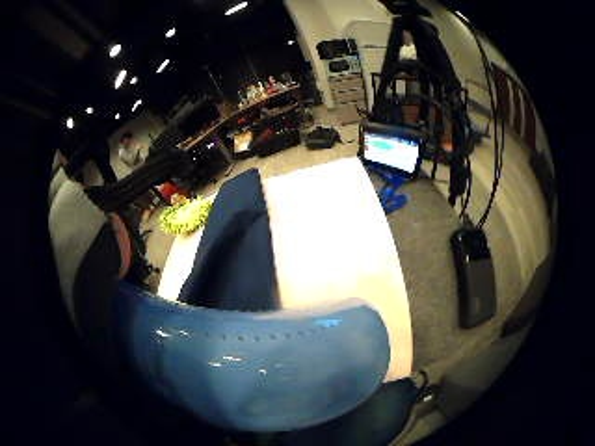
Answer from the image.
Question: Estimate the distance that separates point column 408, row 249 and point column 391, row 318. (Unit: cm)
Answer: ~10.5 centimeters

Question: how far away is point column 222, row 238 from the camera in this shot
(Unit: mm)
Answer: ~234 millimeters

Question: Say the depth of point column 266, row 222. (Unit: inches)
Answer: ~10.9 inches

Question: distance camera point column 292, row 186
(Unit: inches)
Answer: ~13.3 inches

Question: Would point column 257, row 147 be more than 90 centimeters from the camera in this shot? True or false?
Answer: true

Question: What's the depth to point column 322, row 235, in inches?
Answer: ~9.4 inches

